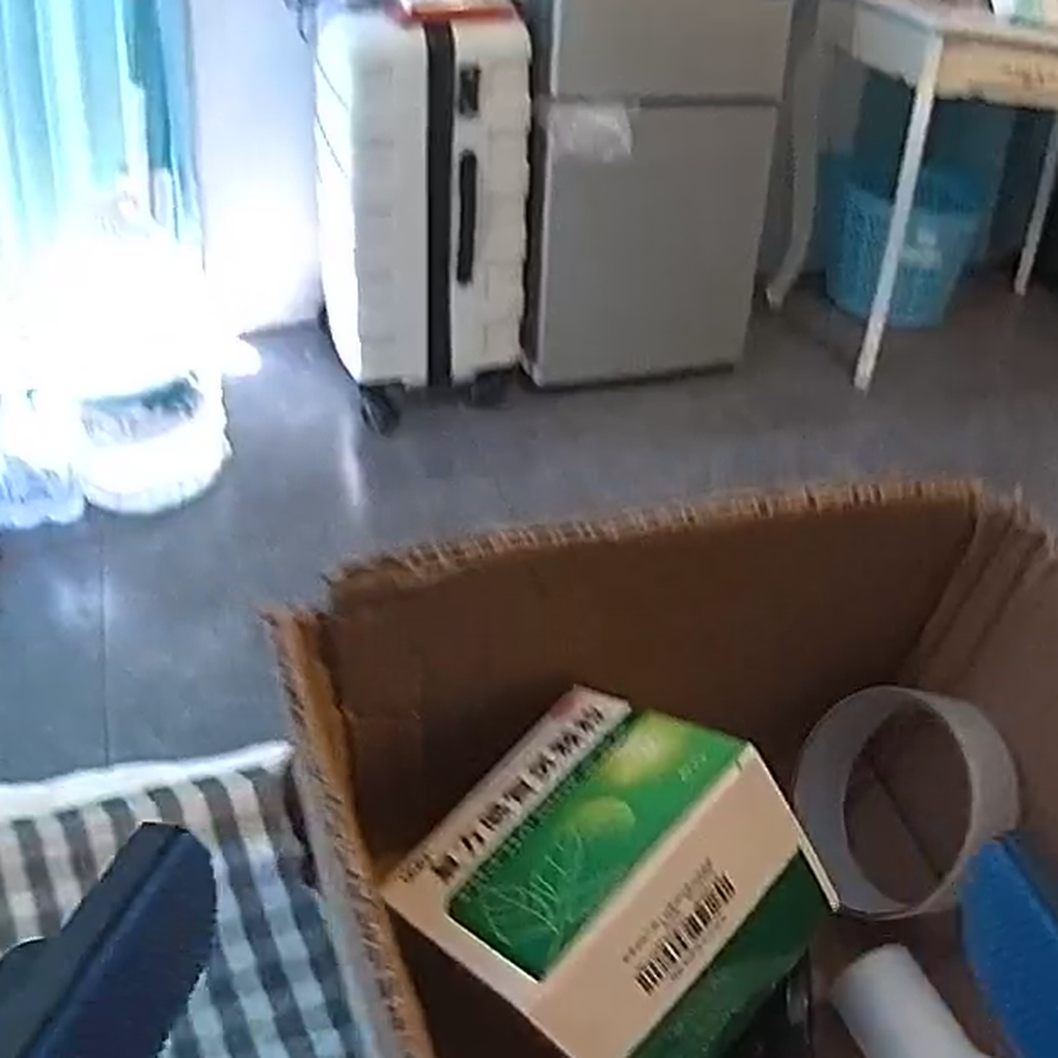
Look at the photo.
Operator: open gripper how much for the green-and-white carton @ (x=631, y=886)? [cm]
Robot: approx. 10.3 centimeters
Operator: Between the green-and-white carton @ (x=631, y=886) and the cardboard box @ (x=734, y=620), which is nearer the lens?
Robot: the green-and-white carton
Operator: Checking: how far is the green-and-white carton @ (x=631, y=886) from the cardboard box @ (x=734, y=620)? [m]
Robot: approx. 0.107 meters
